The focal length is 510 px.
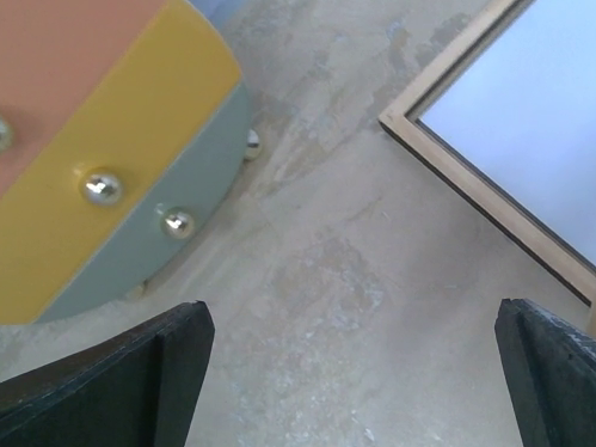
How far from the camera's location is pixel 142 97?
1.017 feet

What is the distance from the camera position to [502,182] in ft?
1.194

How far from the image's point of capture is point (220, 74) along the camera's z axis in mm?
341

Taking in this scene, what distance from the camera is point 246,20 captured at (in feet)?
1.609

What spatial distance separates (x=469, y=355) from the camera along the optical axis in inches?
13.63

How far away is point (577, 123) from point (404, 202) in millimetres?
143

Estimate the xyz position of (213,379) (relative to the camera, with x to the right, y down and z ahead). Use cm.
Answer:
(-6.4, 12.1, 41.3)

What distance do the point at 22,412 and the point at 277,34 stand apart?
443mm

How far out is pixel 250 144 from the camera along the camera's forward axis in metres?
0.437

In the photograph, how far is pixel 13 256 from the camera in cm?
31.9

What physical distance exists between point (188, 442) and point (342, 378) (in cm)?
13.1

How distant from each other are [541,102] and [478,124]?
0.051m

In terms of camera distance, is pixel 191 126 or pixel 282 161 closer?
pixel 191 126

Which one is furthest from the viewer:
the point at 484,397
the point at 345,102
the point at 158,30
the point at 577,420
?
the point at 345,102

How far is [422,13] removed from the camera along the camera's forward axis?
1.399ft

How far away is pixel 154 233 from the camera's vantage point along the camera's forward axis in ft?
1.280

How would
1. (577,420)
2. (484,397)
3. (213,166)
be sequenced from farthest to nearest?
(213,166) → (484,397) → (577,420)

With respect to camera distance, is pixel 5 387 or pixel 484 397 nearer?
pixel 5 387

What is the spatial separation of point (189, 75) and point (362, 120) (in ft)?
0.501

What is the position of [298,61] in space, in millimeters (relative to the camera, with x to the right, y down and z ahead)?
(1, -143, 459)

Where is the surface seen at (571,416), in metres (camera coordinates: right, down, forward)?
(0.053, 0.038, 0.093)

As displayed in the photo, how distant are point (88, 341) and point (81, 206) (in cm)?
18.0

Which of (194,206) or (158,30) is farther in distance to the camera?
(194,206)
